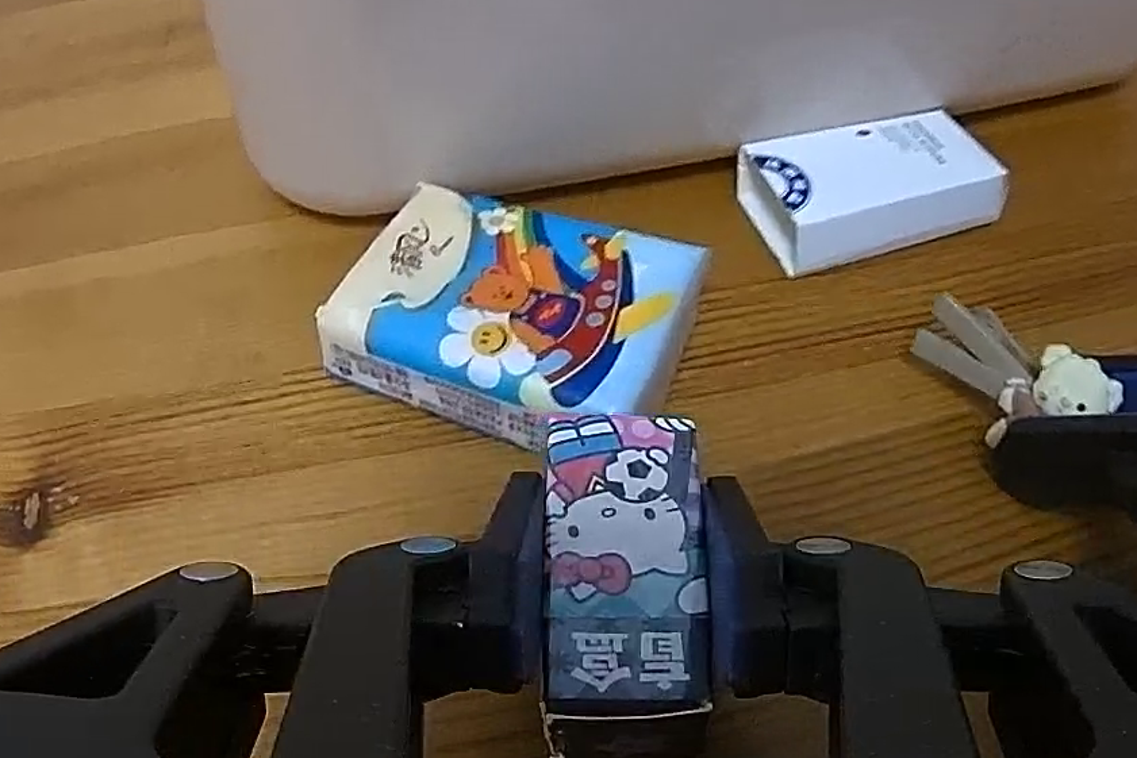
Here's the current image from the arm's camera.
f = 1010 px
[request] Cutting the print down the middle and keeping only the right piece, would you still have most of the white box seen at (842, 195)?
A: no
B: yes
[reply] B
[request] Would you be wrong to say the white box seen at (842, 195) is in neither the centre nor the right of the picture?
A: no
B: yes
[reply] B
